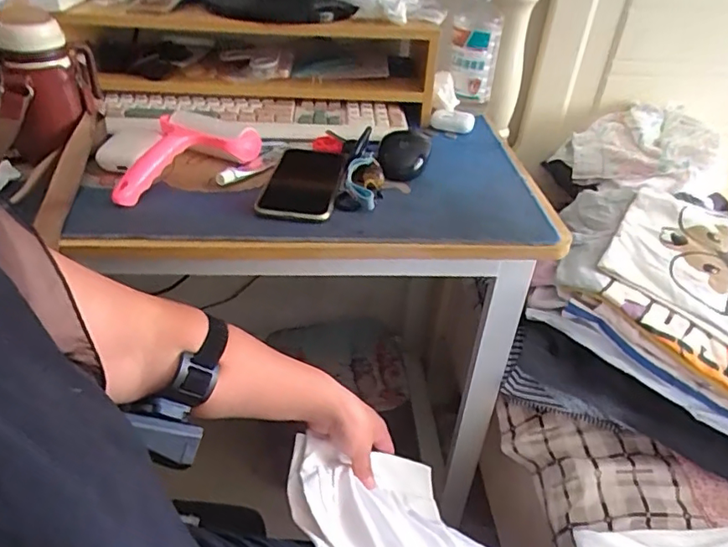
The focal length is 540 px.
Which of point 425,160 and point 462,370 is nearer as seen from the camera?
point 425,160

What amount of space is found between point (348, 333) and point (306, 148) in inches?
21.04

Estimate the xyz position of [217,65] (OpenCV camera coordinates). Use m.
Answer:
(-0.203, -0.287, 0.748)

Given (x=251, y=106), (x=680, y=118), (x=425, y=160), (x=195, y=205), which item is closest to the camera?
(x=195, y=205)

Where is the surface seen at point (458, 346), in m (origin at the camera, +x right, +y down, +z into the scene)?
(0.178, 0.136, 1.015)

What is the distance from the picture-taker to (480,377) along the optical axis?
77.0 centimetres

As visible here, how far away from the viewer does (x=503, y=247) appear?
0.525 meters

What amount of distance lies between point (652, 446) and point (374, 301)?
1.911ft

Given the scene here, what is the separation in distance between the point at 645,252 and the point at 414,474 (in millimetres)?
366

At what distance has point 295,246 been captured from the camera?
1.634 ft

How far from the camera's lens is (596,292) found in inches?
22.42

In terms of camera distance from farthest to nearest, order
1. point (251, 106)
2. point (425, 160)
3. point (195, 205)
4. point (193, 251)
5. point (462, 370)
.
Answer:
point (462, 370)
point (251, 106)
point (425, 160)
point (195, 205)
point (193, 251)

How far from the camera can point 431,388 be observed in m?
1.154

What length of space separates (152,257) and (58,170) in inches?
6.82

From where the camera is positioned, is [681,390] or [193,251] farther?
[681,390]

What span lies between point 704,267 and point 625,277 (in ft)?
0.322

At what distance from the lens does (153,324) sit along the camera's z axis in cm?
40.3

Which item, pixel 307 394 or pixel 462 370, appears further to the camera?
pixel 462 370

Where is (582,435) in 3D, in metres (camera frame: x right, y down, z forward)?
(0.248, 0.184, 0.613)

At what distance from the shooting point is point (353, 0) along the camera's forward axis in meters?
0.692

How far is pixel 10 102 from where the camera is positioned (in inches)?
21.41

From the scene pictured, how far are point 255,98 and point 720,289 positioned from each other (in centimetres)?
60.1

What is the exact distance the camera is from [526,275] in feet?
1.846
